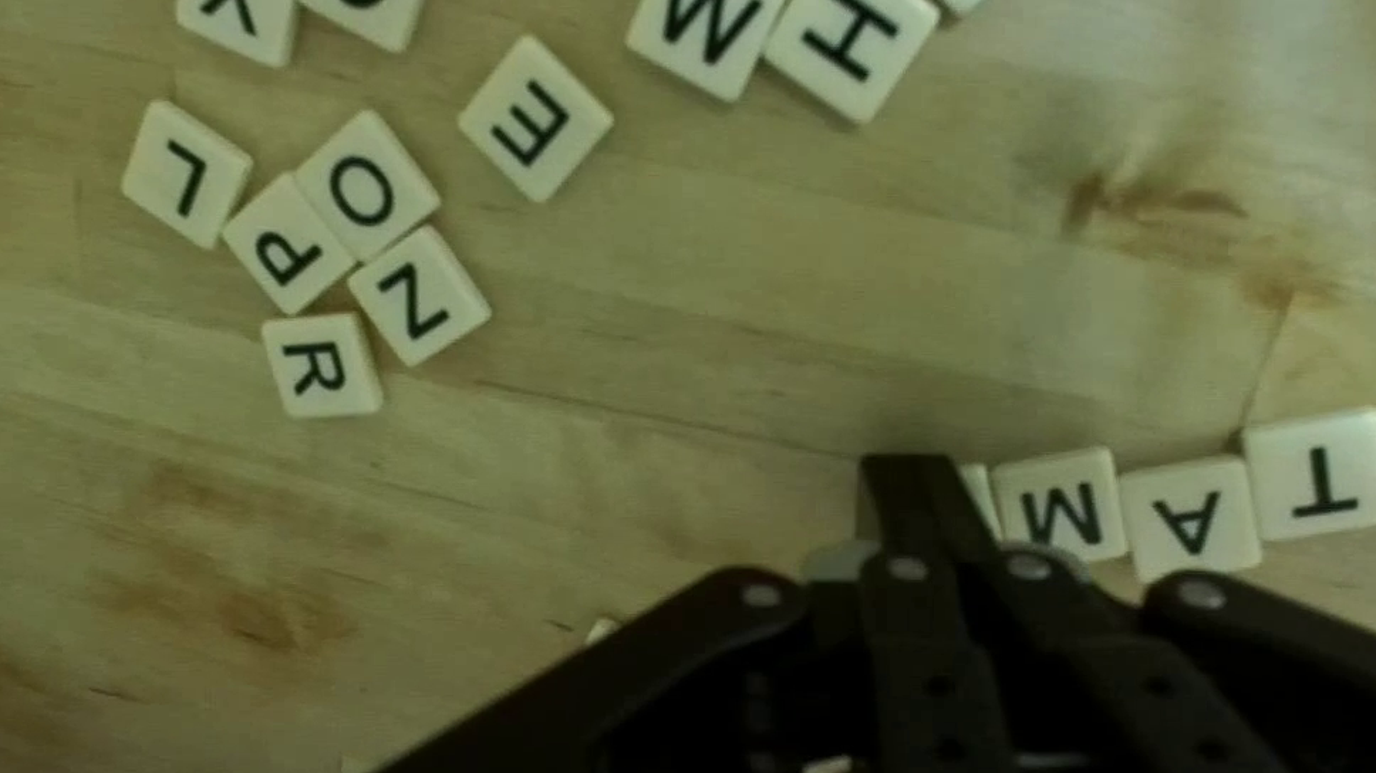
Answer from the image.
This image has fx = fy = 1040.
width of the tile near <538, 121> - 1.9 cm
